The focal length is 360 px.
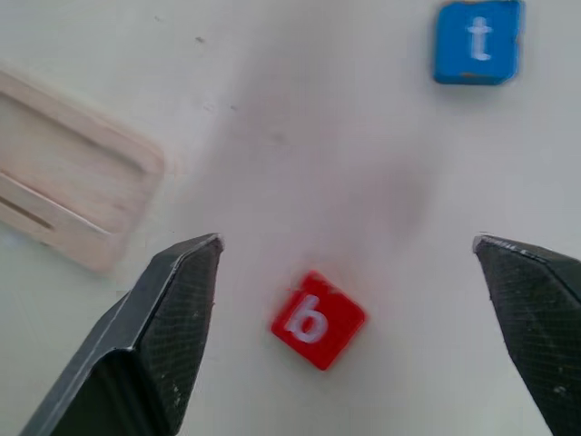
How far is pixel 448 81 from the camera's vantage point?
0.491ft

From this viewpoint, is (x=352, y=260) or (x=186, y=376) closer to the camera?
(x=186, y=376)

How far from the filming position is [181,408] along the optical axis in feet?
0.230

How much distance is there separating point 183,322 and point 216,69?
120 mm

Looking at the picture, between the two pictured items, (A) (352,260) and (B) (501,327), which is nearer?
(B) (501,327)

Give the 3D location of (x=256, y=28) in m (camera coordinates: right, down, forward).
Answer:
(-0.013, -0.083, 0.155)

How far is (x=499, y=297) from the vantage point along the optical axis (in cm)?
9.1

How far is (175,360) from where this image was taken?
0.069 m

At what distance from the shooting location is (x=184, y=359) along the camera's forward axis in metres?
0.073

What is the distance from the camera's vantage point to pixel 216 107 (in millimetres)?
157

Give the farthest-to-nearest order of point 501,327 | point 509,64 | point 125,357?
1. point 509,64
2. point 501,327
3. point 125,357

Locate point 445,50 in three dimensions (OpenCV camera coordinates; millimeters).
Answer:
(65, -69, 146)

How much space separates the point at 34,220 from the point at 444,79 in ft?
0.612

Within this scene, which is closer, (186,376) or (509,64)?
(186,376)

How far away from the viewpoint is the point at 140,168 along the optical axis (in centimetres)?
15.7

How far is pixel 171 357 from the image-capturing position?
0.067 metres

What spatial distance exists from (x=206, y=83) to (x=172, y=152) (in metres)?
0.034

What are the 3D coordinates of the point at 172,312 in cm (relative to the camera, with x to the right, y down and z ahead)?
(-2.2, 1.8, 6.9)

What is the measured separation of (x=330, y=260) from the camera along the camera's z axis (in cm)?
15.2

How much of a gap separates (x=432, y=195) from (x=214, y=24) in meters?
0.120

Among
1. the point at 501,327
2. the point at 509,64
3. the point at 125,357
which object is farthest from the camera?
the point at 509,64

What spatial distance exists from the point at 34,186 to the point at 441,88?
0.592ft

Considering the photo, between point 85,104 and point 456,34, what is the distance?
0.160 meters
